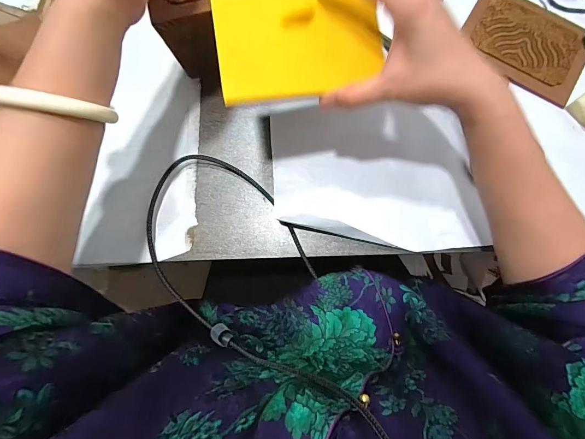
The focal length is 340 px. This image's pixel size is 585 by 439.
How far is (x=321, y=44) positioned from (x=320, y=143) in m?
0.132

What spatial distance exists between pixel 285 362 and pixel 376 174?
0.751ft

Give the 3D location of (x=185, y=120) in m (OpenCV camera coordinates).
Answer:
(-0.127, -0.121, 0.421)

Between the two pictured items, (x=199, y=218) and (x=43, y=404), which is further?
(x=199, y=218)

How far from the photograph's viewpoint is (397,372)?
0.301 m

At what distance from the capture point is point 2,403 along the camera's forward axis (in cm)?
21.5

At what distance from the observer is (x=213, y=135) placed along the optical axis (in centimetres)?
41.8

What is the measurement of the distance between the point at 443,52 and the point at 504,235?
167mm

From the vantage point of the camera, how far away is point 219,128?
0.418 m

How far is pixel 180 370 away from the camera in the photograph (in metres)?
0.319

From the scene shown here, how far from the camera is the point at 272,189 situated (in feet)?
1.301

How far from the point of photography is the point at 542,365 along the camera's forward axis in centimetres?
23.7

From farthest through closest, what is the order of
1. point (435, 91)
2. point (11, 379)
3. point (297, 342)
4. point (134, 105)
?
point (134, 105) → point (297, 342) → point (435, 91) → point (11, 379)

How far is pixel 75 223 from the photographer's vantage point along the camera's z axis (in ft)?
1.030

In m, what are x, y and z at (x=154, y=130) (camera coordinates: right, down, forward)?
(-0.164, -0.109, 0.423)

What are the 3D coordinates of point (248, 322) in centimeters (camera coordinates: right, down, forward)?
(-5.2, 12.7, 44.1)

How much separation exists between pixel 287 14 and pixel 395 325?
0.315 meters

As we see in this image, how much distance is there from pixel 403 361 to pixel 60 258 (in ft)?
1.014

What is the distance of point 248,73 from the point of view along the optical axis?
0.283 m

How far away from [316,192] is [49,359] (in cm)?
26.5

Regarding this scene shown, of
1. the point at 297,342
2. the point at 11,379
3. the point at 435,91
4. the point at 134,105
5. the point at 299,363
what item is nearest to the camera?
the point at 11,379

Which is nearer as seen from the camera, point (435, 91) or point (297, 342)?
point (435, 91)
